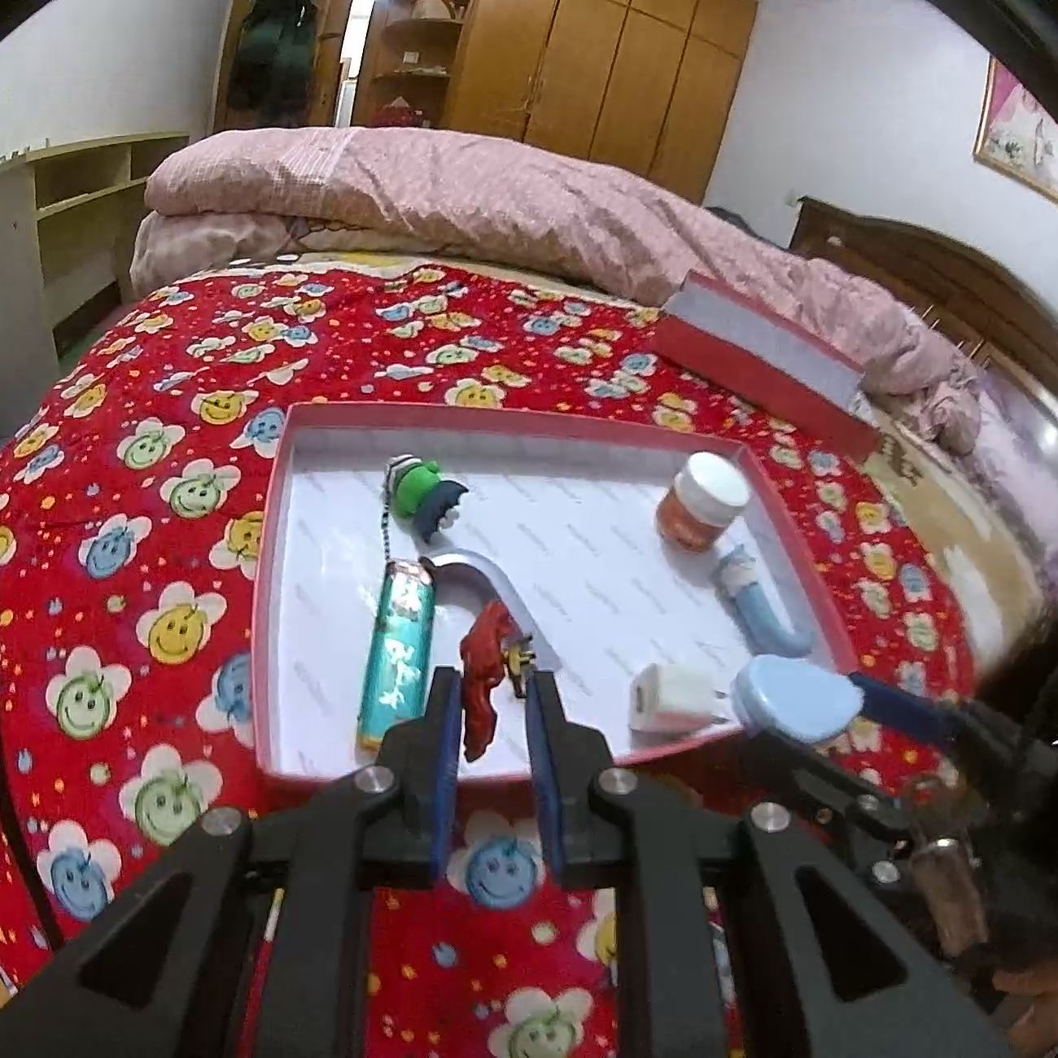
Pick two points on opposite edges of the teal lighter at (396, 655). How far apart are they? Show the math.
Real span ~ 2.2 cm
Edge pixels: (369, 652), (427, 660)
Apparent span = sqrt((427 - 369)**2 + (660 - 652)**2) = 59 px
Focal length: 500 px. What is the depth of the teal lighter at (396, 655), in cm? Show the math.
Depth = focal length * real span / apparent span = 500 * 2.2 / 59 = 18.6 cm
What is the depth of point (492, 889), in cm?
15.1
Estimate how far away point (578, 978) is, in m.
0.134
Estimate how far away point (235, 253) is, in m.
0.569
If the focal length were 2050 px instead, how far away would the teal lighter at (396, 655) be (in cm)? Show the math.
Depth = focal length * real span / apparent span = 2050 * 2.2 / 59 = 76.4 cm
